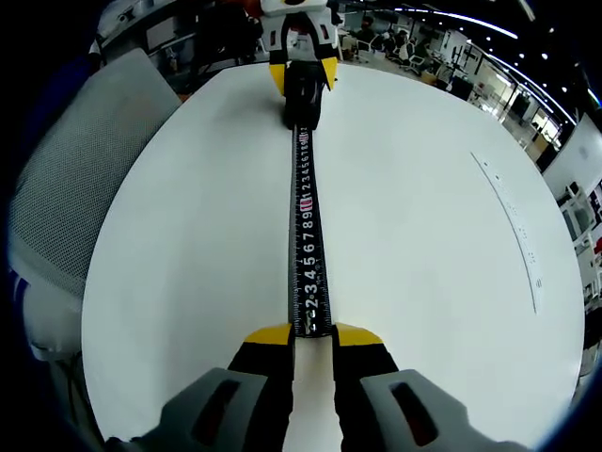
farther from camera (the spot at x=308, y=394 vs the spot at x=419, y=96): the spot at x=419, y=96
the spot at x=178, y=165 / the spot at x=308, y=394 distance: 269 mm
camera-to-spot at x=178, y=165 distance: 199 mm
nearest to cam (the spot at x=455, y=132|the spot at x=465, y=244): the spot at x=465, y=244
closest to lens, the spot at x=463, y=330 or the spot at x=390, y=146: the spot at x=463, y=330
